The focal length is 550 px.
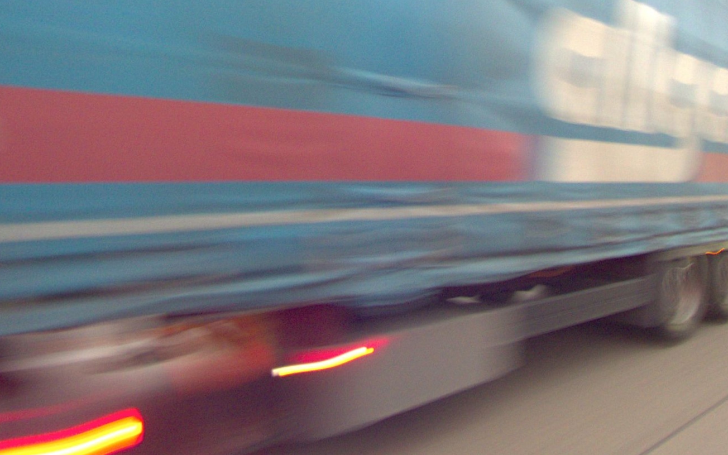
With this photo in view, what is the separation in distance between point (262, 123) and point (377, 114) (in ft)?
1.96

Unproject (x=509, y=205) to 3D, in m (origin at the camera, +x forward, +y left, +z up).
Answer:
(3.13, -0.84, 0.12)

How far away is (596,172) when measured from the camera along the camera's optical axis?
12.9ft

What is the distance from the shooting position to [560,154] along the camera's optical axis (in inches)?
140

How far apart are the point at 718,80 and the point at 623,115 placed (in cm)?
205

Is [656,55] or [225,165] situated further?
[656,55]

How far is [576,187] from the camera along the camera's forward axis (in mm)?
3716

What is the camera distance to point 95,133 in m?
1.92

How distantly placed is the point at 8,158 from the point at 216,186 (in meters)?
0.66

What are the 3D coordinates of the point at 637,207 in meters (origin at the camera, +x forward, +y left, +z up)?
(4.29, -2.19, 0.15)

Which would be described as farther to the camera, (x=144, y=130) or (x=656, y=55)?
(x=656, y=55)

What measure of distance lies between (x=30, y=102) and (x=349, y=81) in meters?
1.24

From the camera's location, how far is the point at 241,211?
220 cm

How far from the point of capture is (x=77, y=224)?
1.88m

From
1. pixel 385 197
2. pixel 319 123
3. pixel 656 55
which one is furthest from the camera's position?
pixel 656 55

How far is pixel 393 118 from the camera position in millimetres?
2685

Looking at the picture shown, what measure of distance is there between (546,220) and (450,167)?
970 mm

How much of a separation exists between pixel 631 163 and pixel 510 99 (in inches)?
65.1

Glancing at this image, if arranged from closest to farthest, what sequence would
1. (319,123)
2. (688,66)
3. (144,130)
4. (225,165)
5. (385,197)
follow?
1. (144,130)
2. (225,165)
3. (319,123)
4. (385,197)
5. (688,66)

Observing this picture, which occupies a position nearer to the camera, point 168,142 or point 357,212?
point 168,142

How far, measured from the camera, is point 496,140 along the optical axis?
3.15 metres

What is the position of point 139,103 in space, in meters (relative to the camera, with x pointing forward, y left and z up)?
(2.00, 0.80, 0.43)

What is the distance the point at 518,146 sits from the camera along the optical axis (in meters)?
3.25
